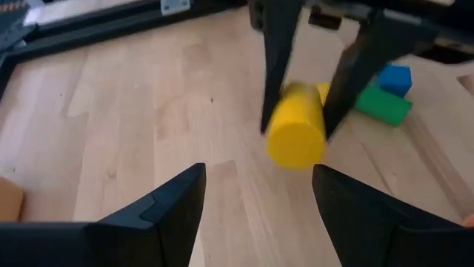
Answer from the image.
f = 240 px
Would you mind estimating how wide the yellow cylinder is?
Approximately 0.027 meters
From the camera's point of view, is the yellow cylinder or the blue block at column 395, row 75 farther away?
The blue block
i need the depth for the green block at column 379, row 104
Approximately 0.254 meters
